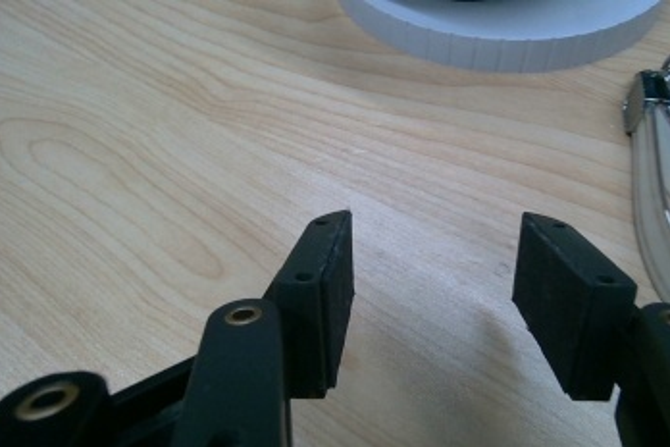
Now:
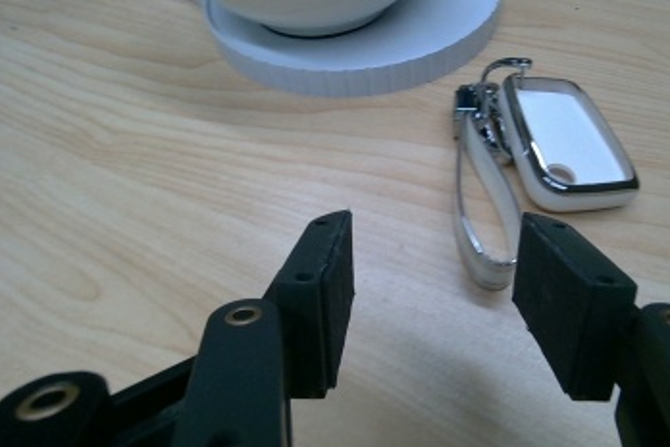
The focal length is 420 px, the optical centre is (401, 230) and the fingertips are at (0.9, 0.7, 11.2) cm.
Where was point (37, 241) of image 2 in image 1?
[153, 202]
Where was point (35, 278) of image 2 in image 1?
[152, 244]
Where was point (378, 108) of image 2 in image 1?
[531, 89]
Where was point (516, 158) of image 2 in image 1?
out of view
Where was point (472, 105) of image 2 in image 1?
[664, 95]
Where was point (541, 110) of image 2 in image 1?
out of view
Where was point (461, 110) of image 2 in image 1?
[650, 101]
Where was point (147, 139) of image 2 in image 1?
[268, 98]
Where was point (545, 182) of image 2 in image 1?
out of view
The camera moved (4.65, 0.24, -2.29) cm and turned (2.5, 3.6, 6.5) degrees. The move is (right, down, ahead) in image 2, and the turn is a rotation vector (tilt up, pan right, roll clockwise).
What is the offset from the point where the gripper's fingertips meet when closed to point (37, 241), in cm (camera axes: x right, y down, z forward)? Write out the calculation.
In image 1: (153, 202)
Lens distortion: small
With the camera's turn undone = (153, 202) rotated by (-2.5, -3.6, -6.5) degrees = (116, 250)
Shift in x = 116 − 37 = 79 px
Pixels from centre = 116 − 401 = -285 px
Depth = (focal length × move right − pixels from centre × move ahead) ÷ shift = (420 × 4.65 − (-285) × (-2.29)) ÷ 79 = (1953 − 652.65) ÷ 79 = 1300.35 ÷ 79 = 16.5 cm
Right of the camera ≈ -14.5 cm
Down from the camera ≈ 0.4 cm
Offset = (right, down, depth) − fingertips = (-14.5, 0.4, 16.5) − (0.9, 0.7, 11.2) = (-15.4, -0.3, 5.3) cm
Would the fingertips close on that exact spot? no
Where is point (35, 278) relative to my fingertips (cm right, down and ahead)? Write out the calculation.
In image 1: (152, 244)
Lens distortion: small
With the camera's turn undone = (152, 244) rotated by (-2.5, -3.6, -6.5) degrees = (118, 294)
Shift in x = 118 − 35 = 83 px
Pixels from centre = 118 − 401 = -283 px
Depth = (focal length × move right − pixels from centre × move ahead) ÷ shift = (420 × 4.65 − (-283) × (-2.29)) ÷ 83 = (1953 − 648.07) ÷ 83 = 1304.93 ÷ 83 = 15.7 cm
Right of the camera = (x − centre x) × depth ÷ focal length = (35 − 401) × 15.7 ÷ 420 = -13.7 cm
Down from the camera = (y − centre y) × depth ÷ focal length = (278 − 230) × 15.7 ÷ 420 = 1.8 cm
Offset = (right, down, depth) − fingertips = (-13.7, 1.8, 15.7) − (0.9, 0.7, 11.2) = (-14.6, 1.1, 4.5) cm
Would the fingertips close on that exact spot? no
